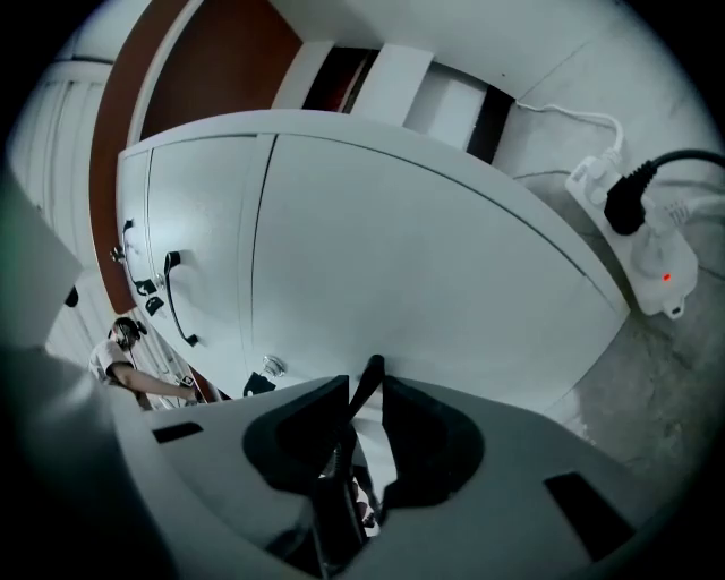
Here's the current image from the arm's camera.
Q: What is the depth value of the point at (472, 153) (centimeters)? Just the number.
A: 38.5
